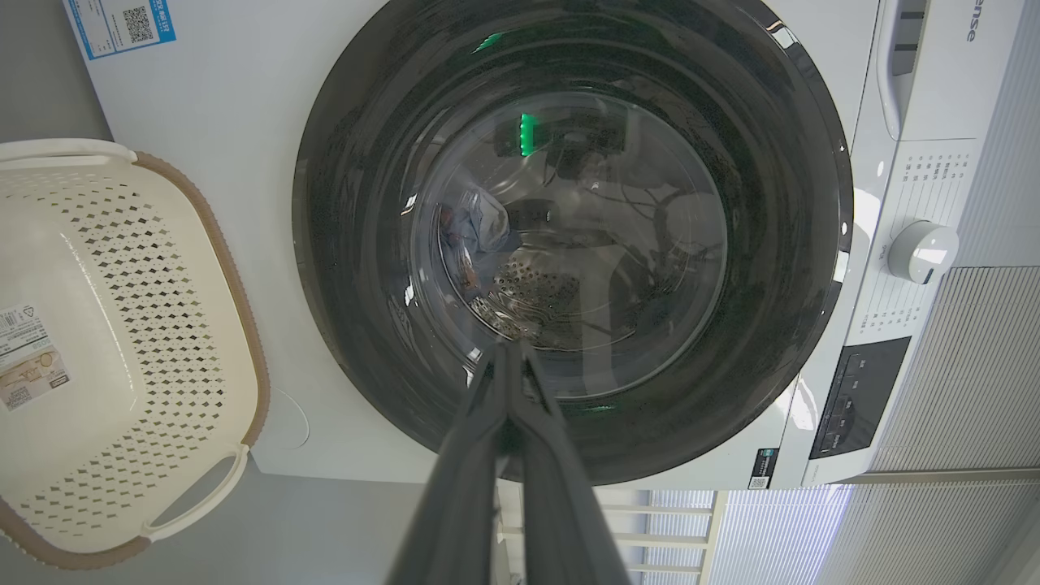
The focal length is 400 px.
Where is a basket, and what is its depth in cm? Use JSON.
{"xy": [106, 326], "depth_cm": 36.6}
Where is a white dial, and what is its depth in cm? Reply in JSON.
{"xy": [923, 252], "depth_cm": 31.6}
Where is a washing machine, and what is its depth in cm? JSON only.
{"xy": [227, 121], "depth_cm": 33.7}
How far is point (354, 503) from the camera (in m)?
0.798
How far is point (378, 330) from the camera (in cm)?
36.6
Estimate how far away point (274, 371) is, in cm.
44.5
